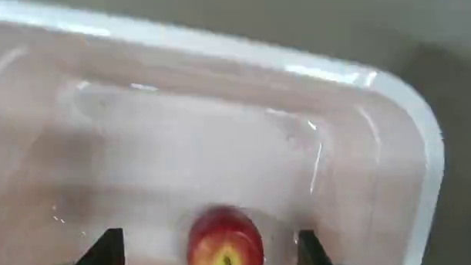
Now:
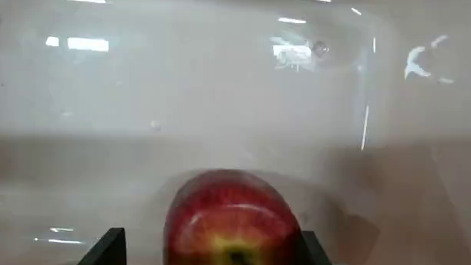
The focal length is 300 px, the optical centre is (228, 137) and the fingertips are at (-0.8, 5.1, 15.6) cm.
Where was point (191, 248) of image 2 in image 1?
[200, 253]
